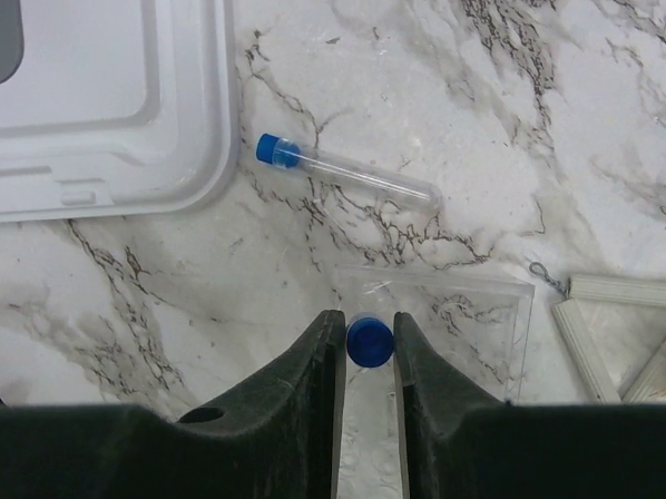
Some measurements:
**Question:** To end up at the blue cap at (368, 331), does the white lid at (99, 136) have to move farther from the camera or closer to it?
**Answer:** closer

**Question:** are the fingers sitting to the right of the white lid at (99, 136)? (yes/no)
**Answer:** yes

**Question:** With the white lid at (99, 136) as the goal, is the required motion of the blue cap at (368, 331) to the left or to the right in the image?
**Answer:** left

